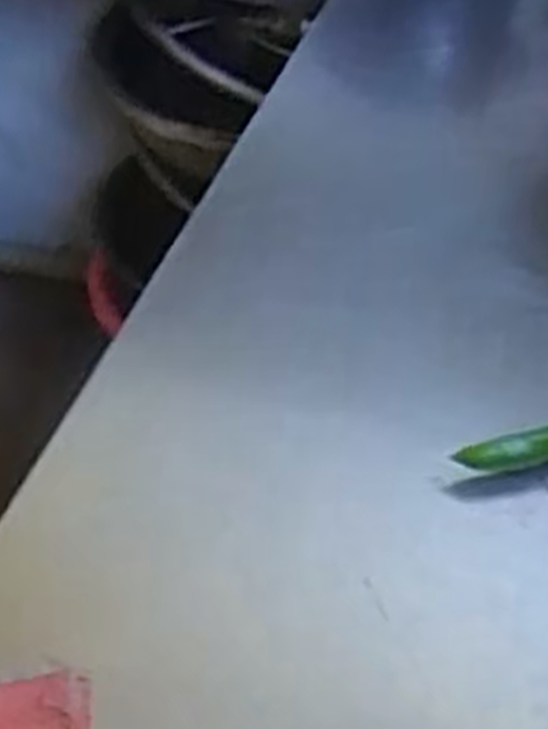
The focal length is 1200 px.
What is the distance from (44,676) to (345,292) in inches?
13.47

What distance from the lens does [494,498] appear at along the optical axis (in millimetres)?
659

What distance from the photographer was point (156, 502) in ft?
2.09

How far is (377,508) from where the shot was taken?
64.8cm

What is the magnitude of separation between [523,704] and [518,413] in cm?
18.7

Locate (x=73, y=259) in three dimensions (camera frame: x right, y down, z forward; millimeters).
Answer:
(-307, -159, 1864)

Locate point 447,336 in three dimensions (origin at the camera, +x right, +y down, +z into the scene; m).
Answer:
(0.111, -0.017, 0.771)

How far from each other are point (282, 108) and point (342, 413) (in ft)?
1.13

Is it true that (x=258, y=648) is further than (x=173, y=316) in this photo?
No

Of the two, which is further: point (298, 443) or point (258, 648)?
point (298, 443)

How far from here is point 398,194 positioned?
2.979 feet

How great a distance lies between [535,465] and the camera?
67.0 cm

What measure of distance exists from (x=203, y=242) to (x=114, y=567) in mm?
275

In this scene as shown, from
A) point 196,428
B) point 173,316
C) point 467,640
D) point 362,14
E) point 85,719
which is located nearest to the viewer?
point 85,719

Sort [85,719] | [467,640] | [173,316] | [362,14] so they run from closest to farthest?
[85,719]
[467,640]
[173,316]
[362,14]

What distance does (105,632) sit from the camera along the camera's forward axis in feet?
1.88

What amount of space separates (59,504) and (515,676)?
0.819 feet

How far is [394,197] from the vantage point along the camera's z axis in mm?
902

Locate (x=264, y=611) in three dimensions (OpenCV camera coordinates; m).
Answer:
(-0.005, 0.124, 0.594)

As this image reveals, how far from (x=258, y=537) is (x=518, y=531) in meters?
0.14

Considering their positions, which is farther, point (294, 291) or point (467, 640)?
point (294, 291)

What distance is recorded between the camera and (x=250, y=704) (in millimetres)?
556

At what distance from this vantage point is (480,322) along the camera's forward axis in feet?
2.57
